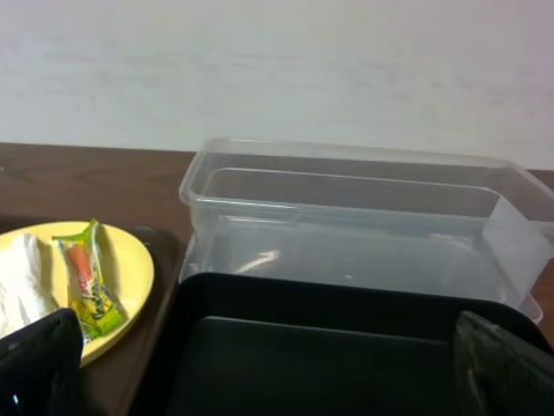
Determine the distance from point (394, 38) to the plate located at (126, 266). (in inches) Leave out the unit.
18.5

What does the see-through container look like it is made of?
It looks like it is made of clear plastic.

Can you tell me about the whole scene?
A dark brown tabletop stands in front of a plain, pale wall. An open black container is in the foreground with a clear one behind it, and a yellow plate with a few things on it is on the left. Dark gripper fingers show at the lower corners.

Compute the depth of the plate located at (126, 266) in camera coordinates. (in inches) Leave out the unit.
13.6

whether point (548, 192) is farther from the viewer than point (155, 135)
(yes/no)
No

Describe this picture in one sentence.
A black container and a clear container sit on a brown surface, next to a yellow plate holding a colorful packet and something white.

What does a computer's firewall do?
It filters network traffic.

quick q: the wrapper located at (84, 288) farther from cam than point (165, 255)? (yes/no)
No

